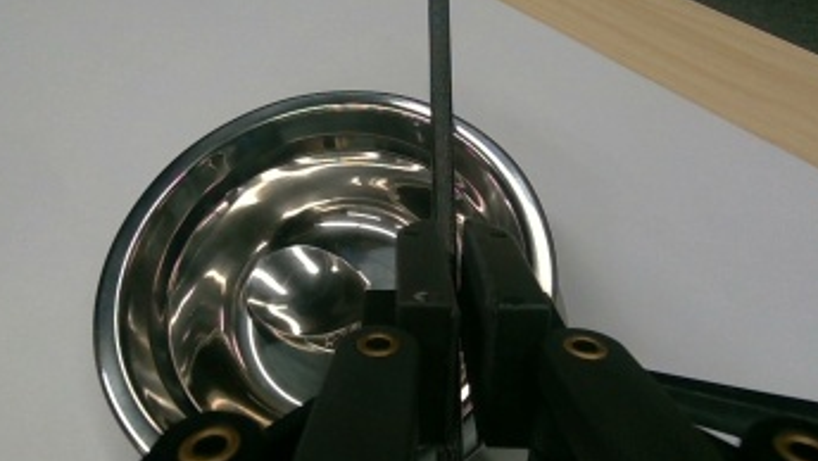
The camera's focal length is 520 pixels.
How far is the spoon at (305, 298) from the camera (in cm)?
19.2
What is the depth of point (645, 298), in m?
0.20
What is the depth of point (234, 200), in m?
0.19
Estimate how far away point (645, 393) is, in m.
0.06
